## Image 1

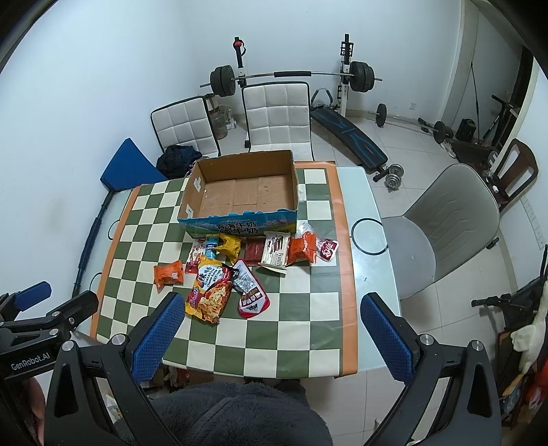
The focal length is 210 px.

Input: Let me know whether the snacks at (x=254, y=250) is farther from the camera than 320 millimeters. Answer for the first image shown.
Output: yes
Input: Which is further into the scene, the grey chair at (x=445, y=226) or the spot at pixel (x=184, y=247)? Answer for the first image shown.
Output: The grey chair at (x=445, y=226) lies farther out.
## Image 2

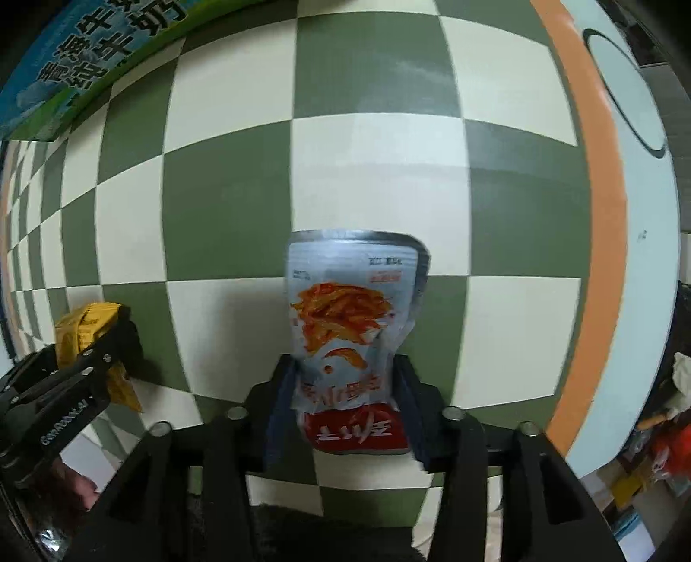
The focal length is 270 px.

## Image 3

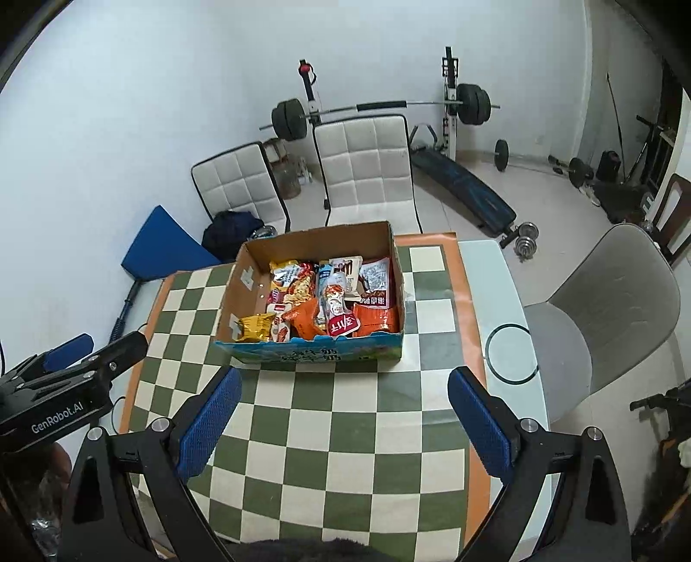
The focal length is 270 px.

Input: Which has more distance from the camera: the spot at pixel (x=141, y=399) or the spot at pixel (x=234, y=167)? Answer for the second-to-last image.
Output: It would be the spot at pixel (x=141, y=399).
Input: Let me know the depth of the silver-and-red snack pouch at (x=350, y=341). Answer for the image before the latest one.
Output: About 107 millimeters.
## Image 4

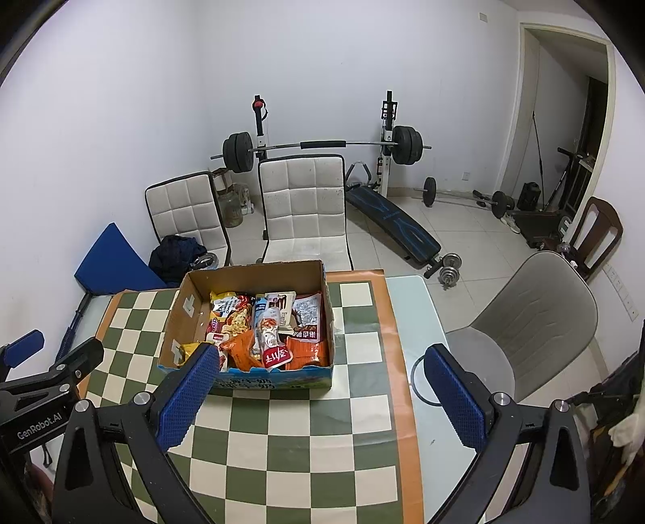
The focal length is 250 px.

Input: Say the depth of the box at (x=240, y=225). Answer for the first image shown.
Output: Depth: 514 millimeters.
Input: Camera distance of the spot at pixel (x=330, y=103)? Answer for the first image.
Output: It's about 2027 millimeters away.
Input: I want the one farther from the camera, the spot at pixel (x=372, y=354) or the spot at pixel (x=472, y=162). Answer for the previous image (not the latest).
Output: That's the spot at pixel (x=472, y=162).
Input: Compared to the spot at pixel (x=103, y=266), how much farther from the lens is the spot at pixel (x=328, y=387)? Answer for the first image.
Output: By about 284 millimeters.
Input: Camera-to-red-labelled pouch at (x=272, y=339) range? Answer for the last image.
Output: Roughly 487 millimeters.
